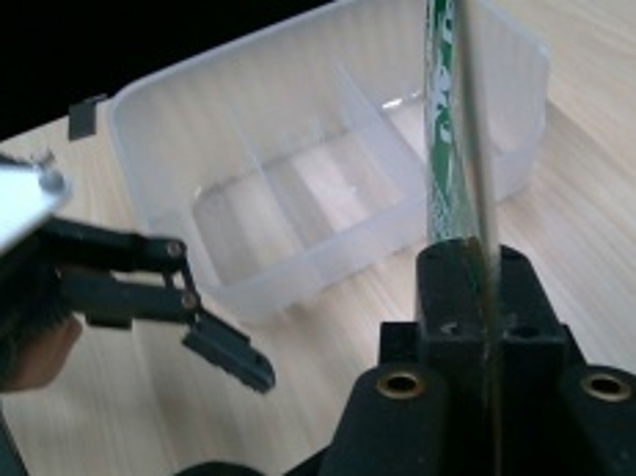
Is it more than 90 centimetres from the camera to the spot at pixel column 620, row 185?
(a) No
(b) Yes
(a) No
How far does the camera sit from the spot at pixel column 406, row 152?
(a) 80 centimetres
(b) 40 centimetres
(b) 40 centimetres
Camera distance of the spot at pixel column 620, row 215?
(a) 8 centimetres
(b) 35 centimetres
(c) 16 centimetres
(b) 35 centimetres
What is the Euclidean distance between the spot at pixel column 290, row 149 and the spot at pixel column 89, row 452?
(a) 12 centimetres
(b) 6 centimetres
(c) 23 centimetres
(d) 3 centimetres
(c) 23 centimetres
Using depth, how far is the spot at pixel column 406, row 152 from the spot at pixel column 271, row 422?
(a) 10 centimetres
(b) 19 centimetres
(b) 19 centimetres
